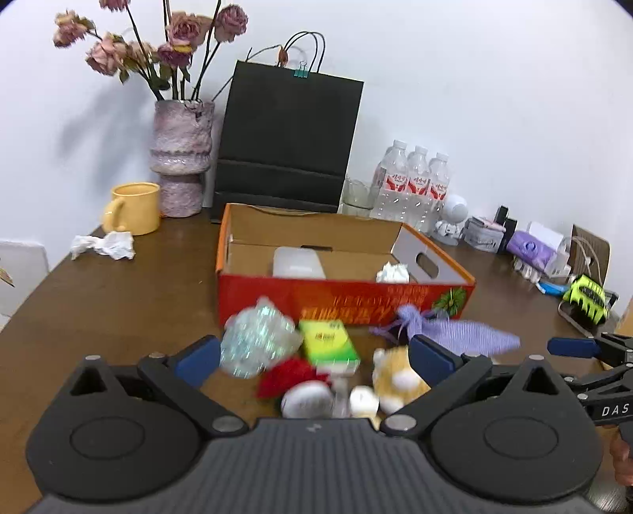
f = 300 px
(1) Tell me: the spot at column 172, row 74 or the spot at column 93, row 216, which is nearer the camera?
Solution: The spot at column 172, row 74.
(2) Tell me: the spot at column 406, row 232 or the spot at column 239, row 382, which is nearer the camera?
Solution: The spot at column 239, row 382.
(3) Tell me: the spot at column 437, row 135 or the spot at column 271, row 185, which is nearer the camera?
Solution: The spot at column 271, row 185.
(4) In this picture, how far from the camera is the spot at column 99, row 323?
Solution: 26 centimetres.
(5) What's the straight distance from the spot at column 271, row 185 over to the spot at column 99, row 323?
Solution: 41 centimetres.
